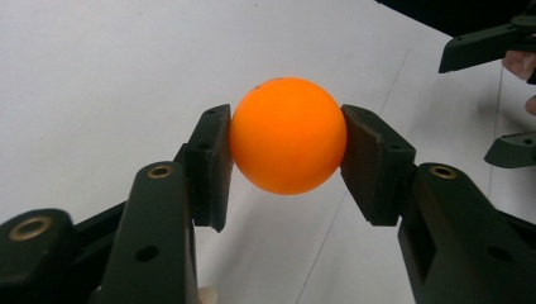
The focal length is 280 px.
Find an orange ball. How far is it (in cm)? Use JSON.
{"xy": [287, 132], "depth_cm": 8.6}
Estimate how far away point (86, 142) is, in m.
0.159
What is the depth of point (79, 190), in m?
0.144
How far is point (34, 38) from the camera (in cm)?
19.1
